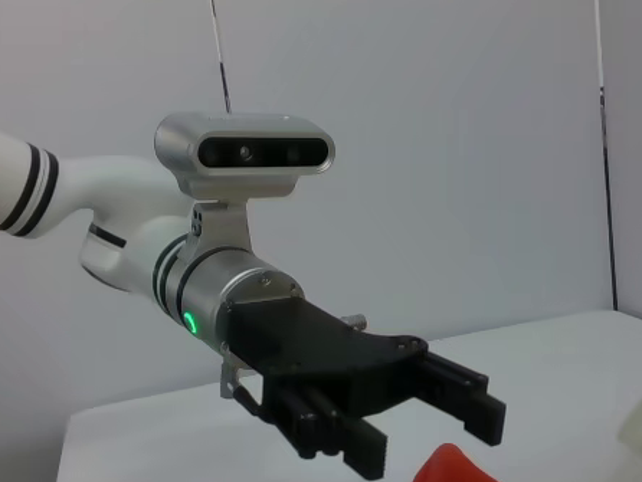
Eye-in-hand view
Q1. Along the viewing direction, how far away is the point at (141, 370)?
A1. approx. 0.877 metres

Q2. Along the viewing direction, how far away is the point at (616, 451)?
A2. approx. 0.609 metres

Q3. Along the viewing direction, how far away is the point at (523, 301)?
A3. approx. 0.964 metres

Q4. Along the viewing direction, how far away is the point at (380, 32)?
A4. approx. 0.884 metres

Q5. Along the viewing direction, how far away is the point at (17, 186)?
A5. approx. 0.515 metres

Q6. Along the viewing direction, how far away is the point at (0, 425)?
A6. approx. 0.859 metres

